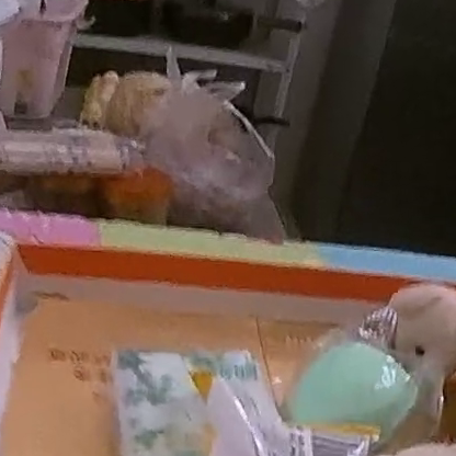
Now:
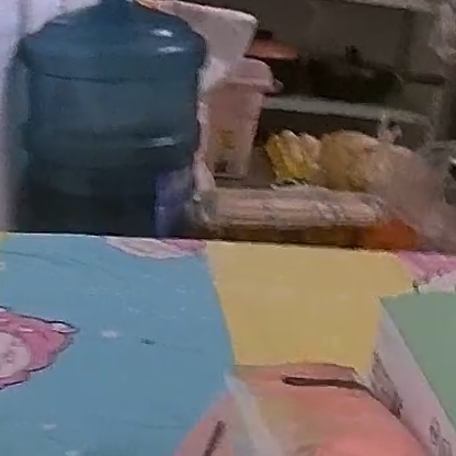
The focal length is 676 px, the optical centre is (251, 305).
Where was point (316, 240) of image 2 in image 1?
[57, 188]
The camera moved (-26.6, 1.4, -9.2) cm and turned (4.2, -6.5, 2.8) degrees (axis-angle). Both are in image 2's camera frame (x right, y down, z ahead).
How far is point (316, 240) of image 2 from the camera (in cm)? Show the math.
Same point in image 1: (57, 188)
Lens distortion: too large to triangulate
Depth by eye ≈ 101.2 cm
